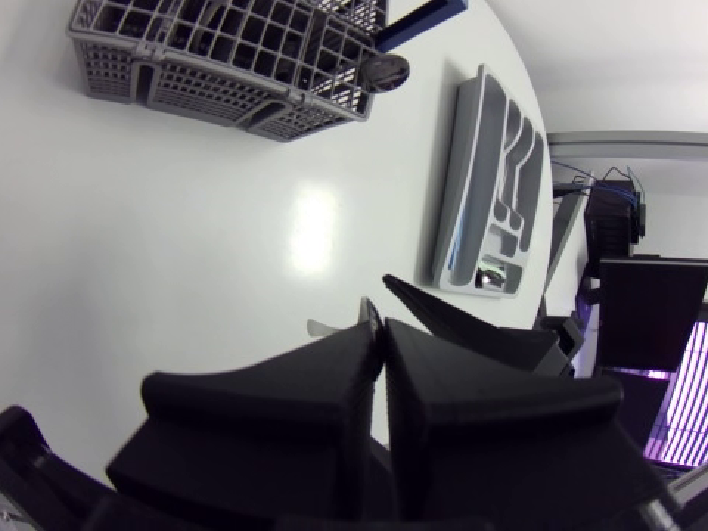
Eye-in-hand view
Which is at a greater distance from the camera, the spot at (568, 68) or the drawer organizer at (457, 176)? -> The spot at (568, 68).
Which is at a greater distance from the camera, the spot at (617, 236) or the spot at (179, 359)? -> The spot at (617, 236).
Which is at a greater distance from the camera, the spot at (660, 168) or the spot at (292, 216)? -> The spot at (660, 168).
